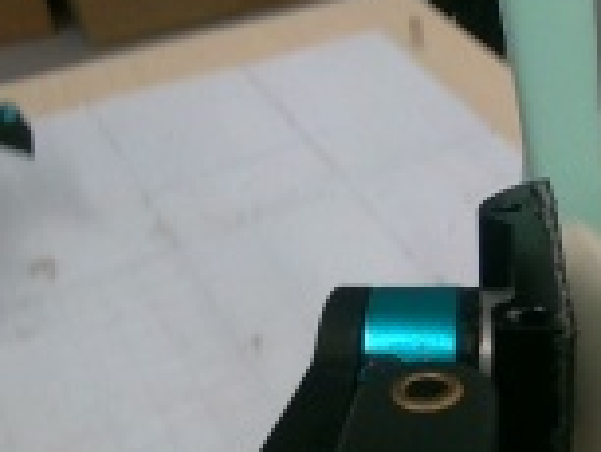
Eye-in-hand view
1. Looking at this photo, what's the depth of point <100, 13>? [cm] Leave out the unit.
208.1
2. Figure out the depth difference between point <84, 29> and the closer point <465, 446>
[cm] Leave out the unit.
204.0
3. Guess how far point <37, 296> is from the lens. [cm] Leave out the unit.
57.8
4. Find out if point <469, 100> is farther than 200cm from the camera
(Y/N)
N
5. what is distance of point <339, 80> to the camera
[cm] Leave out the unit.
74.7
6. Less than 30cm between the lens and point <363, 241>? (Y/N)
N
